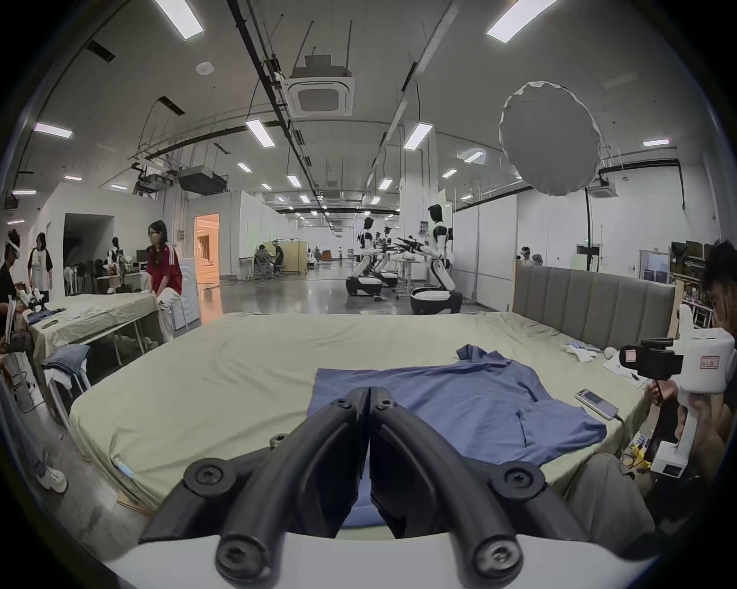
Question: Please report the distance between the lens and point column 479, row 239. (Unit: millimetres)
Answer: 3452

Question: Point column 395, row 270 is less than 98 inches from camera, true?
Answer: no

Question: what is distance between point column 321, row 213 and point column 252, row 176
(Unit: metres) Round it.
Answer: 3.48

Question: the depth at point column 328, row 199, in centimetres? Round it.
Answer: 837

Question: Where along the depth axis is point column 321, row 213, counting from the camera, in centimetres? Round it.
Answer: 802

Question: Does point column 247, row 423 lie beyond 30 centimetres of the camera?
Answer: yes

